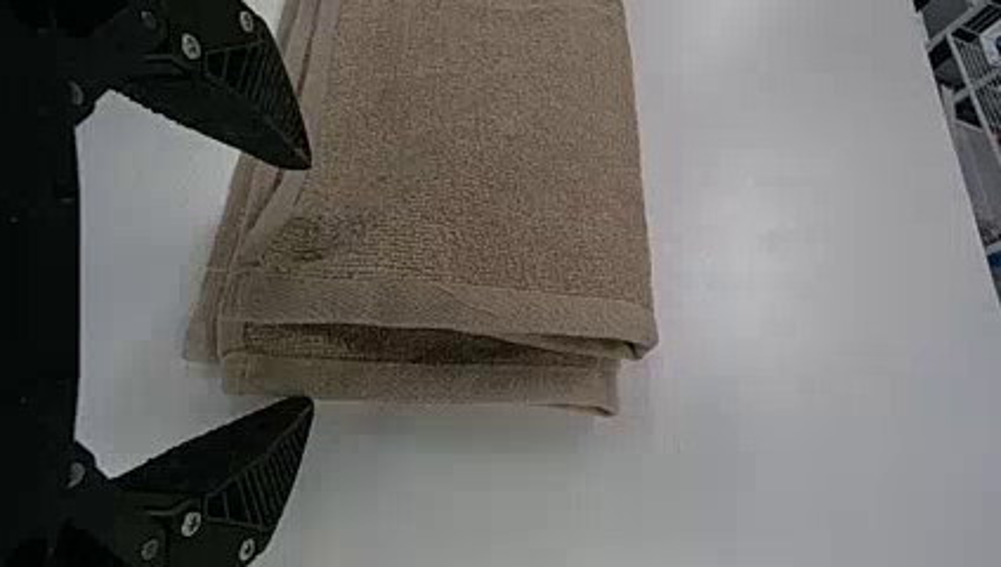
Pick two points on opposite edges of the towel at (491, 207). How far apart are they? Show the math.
Actual size ≈ 17.5 cm
Opposite edges: (225, 207), (643, 207)
Apparent size = 643 − 225 = 418 px
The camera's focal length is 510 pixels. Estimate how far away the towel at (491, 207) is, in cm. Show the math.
Distance = focal length × actual size / apparent size = 510 × 17.5 / 418 = 21.4 cm
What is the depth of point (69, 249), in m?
0.091
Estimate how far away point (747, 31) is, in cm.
36.8
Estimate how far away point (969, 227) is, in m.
0.344
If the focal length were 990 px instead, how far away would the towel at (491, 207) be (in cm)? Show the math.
Distance = focal length × actual size / apparent size = 990 × 17.5 / 418 = 41.4 cm
